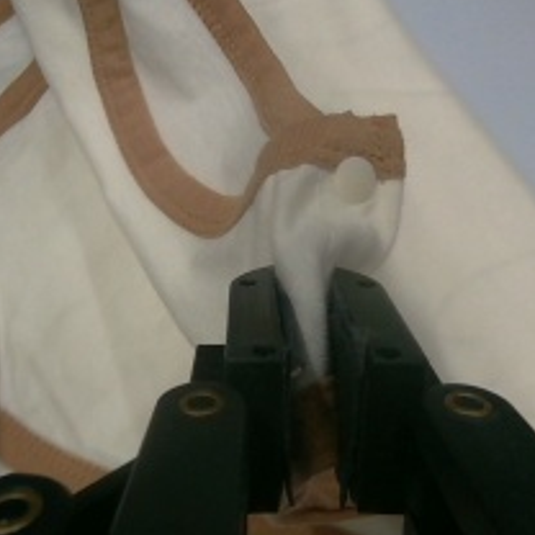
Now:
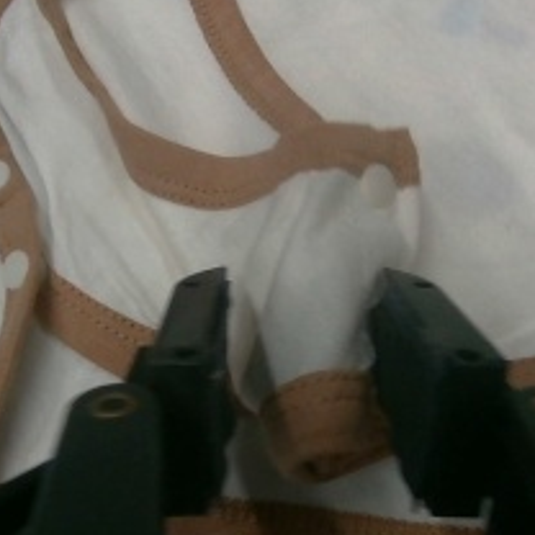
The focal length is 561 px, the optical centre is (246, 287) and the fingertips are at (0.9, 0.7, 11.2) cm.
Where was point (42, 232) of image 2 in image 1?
out of view
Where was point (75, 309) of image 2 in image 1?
[13, 436]
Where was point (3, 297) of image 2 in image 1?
out of view
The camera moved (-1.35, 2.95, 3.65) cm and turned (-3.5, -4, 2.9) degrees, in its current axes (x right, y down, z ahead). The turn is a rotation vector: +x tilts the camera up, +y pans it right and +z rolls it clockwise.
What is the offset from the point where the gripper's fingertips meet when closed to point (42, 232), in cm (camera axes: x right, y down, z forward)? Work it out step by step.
Match in image 1: out of view, so can't triangulate
Depth ≈ 12.9 cm
Right of the camera = (x - centre x) · depth / focal length = (42 - 246) · 12.9 / 561 = -4.7 cm
Down from the camera = (y - centre y) · depth / focal length = (232 - 287) · 12.9 / 561 = -1.3 cm
From the fingertips = (right, down, depth) - fingertips = (-4.7, -1.3, 12.9) - (0.9, 0.7, 11.2) = (-5.6, -2.0, 1.7) cm
Would the fingertips close on that exact spot? no
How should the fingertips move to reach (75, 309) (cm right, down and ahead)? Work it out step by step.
Match in image 1: (13, 436)
Lens distortion: small
Corrected for the turn = (13, 436) rotated by (3.5, 4, -2.9) degrees = (67, 407)
Shift in y = 407 - 309 = 98 px
Pixels from centre = 407 - 287 = 120 px
Depth = (focal length · move down - pixels from centre · move ahead) / shift = (561 · 2.95 - 120 · 3.65) / 98 = (1654.95 - 438) / 98 = 1216.95 / 98 = 12.4 cm
Right of the camera = (x - centre x) · depth / focal length = (75 - 246) · 12.4 / 561 = -3.8 cm
Down from the camera = (y - centre y) · depth / focal length = (309 - 287) · 12.4 / 561 = 0.5 cm
From the fingertips = (right, down, depth) - fingertips = (-3.8, 0.5, 12.4) - (0.9, 0.7, 11.2) = (-4.7, -0.2, 1.2) cm
Would the fingertips close on that exact spot? maybe
